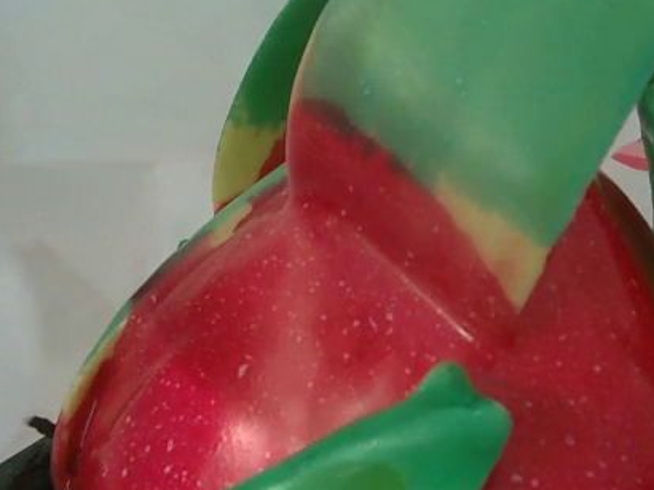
Q1. The spot at (13, 8) or the spot at (386, 40), farther from camera?
A1. the spot at (13, 8)

Q2. How far does the spot at (356, 300) lie from the point of view of this shot (mm)? No need to be exact.
A2. 65 millimeters

Q3. Tell me the distance from the viewpoint to the spot at (56, 64). [mm] No need to be exact.
A3. 440 millimeters

Q4. Are the camera and the spot at (270, 257) separated by more than 50 millimeters?
A4. yes

Q5. How far is it from the spot at (56, 64) over to the spot at (13, 8) (mm)? No need to be exact.
A5. 55 millimeters

